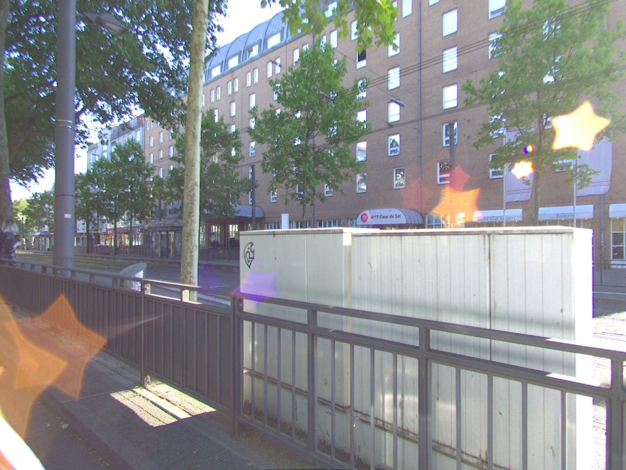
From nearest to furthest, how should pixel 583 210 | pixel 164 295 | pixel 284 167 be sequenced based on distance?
pixel 164 295, pixel 284 167, pixel 583 210

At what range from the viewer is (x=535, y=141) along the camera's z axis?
12.7 meters

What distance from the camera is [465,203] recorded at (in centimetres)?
2851

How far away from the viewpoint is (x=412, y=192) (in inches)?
1239

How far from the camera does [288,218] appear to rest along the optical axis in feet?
135

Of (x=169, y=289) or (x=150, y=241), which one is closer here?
(x=169, y=289)

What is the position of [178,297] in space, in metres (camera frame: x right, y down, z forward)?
(-3.41, 1.55, 9.84)

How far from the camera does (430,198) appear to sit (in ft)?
99.8

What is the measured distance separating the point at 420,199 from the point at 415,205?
58 centimetres

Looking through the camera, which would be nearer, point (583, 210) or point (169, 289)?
point (169, 289)

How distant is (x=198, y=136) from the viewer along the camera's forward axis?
13.9ft

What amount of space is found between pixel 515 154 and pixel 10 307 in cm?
1533

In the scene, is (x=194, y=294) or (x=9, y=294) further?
(x=194, y=294)

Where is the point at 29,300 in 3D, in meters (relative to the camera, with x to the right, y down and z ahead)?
(-4.72, 1.05, 6.44)

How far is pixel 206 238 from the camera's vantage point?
52.0 m

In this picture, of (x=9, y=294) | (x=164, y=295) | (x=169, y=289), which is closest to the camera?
(x=9, y=294)

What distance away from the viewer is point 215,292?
41.7 feet

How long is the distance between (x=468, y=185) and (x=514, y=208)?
3.60 meters

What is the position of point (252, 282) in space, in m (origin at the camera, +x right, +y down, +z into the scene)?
(-2.47, 1.91, 15.97)

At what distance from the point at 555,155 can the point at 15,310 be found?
13.9 m

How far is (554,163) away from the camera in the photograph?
39.3 feet

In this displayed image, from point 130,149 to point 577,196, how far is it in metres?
37.9

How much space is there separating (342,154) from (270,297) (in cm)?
956
